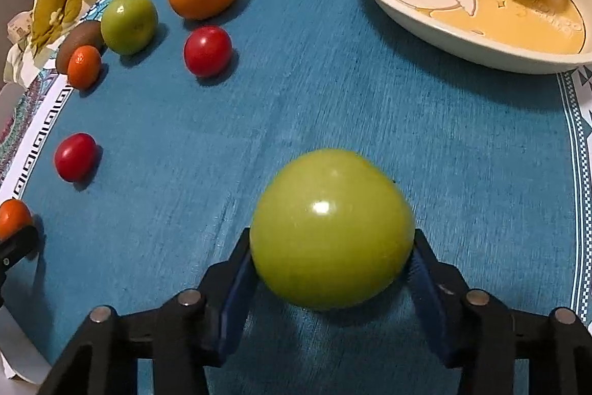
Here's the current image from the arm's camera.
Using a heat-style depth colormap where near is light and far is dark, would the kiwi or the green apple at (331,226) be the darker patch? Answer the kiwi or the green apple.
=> the kiwi
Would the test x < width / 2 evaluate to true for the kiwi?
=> yes
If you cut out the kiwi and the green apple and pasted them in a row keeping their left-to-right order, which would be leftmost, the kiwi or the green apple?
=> the kiwi
